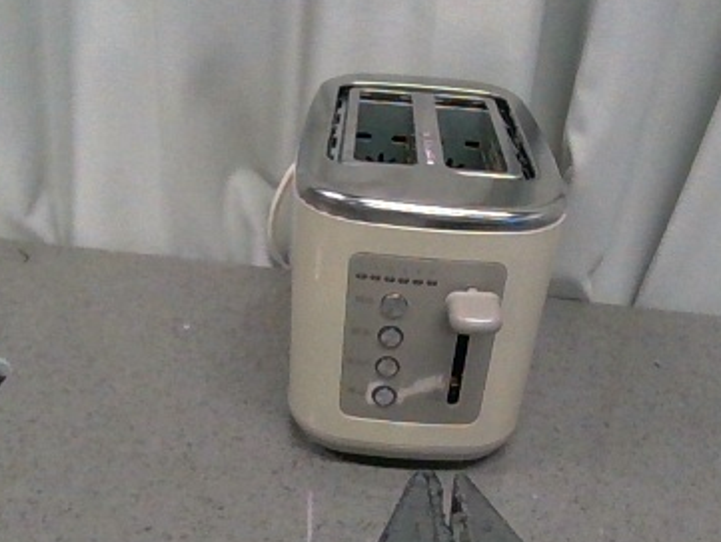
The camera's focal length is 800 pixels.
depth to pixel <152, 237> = 74.5 cm
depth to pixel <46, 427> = 52.1 cm
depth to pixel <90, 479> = 47.7 cm
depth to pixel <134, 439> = 51.4 cm
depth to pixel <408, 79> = 62.2 cm
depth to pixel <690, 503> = 49.5 cm
